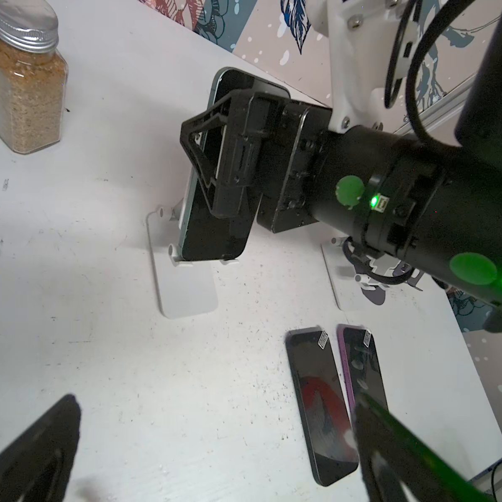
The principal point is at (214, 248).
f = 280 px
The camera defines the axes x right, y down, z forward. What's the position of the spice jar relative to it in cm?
-14.5, -10.9, 20.9
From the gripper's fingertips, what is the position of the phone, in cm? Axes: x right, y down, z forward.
0.1, -5.9, 15.8
